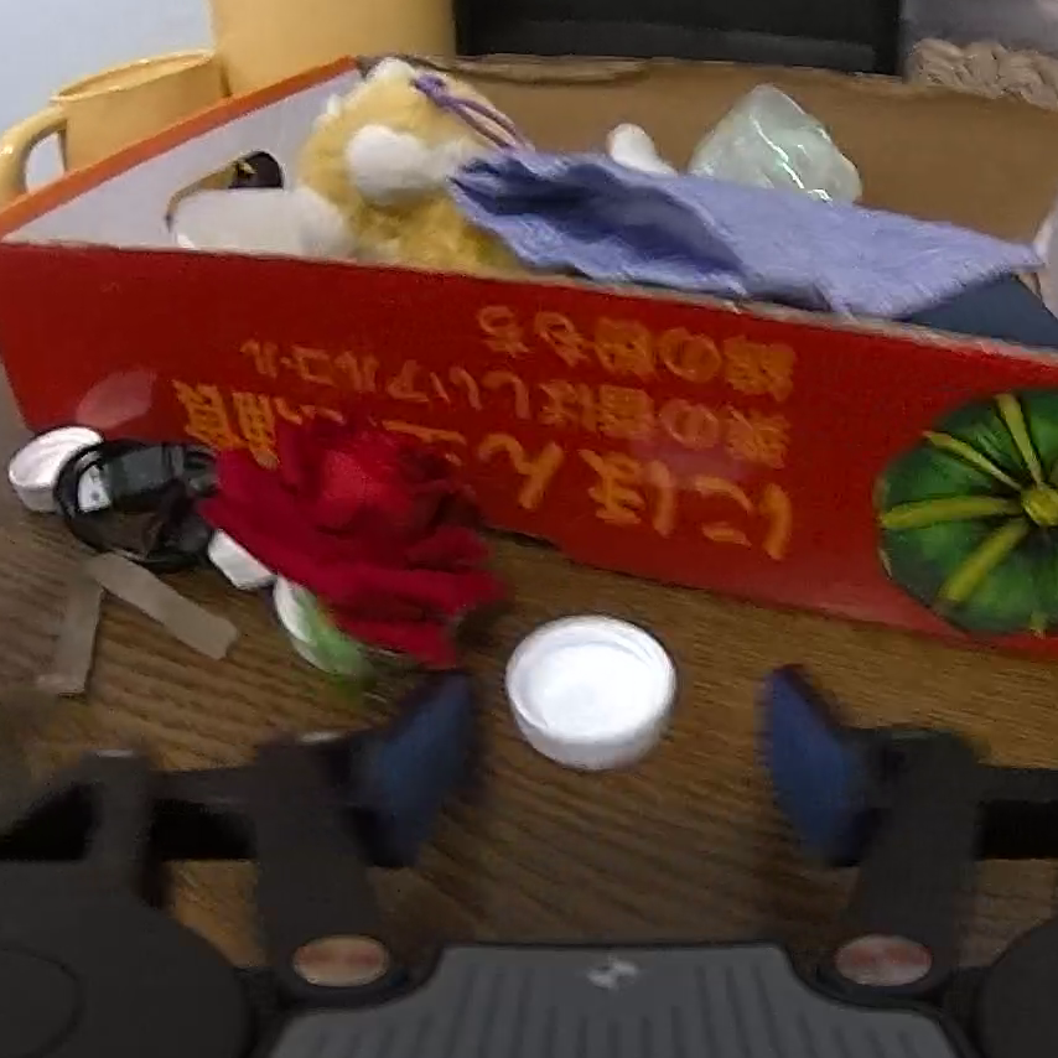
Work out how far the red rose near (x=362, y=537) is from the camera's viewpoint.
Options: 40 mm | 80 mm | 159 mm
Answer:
159 mm
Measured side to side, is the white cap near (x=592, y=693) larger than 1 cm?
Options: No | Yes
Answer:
Yes
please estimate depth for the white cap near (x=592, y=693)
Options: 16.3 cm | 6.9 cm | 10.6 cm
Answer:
16.3 cm
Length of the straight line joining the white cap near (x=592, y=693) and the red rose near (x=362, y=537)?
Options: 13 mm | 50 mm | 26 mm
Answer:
50 mm
